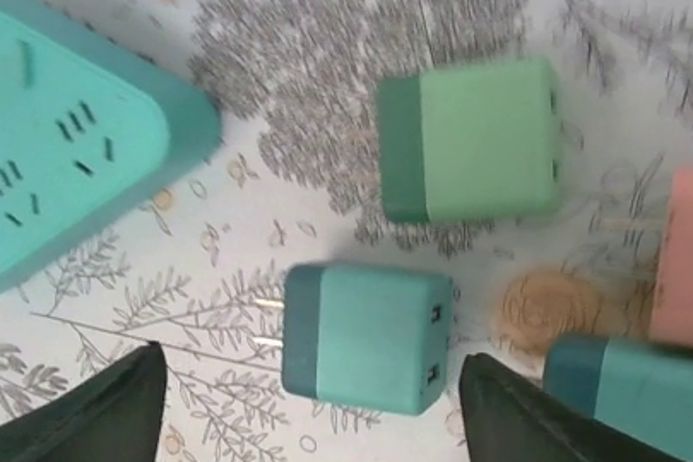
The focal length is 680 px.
> Someone told to hand over the right one of the teal plug at pixel (368, 337) and the socket at pixel (28, 129), as seen in this photo, gives the teal plug at pixel (368, 337). Was that wrong?
no
> For someone opposite the camera, to bring the teal plug at pixel (368, 337) closer to the socket at pixel (28, 129), should I say move it to your left or right?
right
> If this image loads line by line from the bottom up, which of the teal plug at pixel (368, 337) or the socket at pixel (28, 129) appears on screen first?
the teal plug
